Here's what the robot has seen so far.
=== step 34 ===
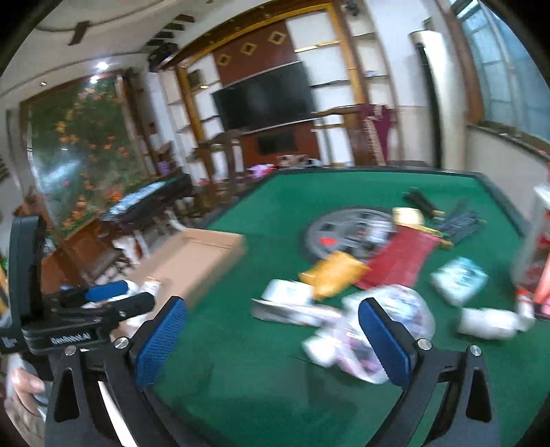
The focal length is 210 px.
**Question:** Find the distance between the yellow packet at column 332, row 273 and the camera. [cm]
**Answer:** 27.0 cm.

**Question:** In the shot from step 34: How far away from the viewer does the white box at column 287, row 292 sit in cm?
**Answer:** 26.7 cm.

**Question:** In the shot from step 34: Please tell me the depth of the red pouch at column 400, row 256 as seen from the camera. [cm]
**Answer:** 26.2 cm.

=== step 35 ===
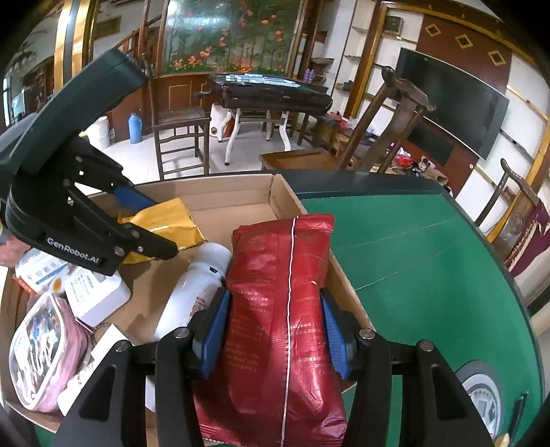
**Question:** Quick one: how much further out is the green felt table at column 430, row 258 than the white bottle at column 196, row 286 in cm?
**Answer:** 11.4 cm.

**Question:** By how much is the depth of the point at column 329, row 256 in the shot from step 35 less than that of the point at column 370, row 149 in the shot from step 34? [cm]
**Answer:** 96.0 cm.

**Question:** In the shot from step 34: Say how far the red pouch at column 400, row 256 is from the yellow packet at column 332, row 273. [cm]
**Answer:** 10.8 cm.

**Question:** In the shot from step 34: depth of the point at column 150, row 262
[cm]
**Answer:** 42.8 cm.

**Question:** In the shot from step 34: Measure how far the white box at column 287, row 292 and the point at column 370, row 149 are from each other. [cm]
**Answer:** 119.6 cm.

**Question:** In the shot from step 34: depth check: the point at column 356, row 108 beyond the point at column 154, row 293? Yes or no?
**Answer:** Yes.

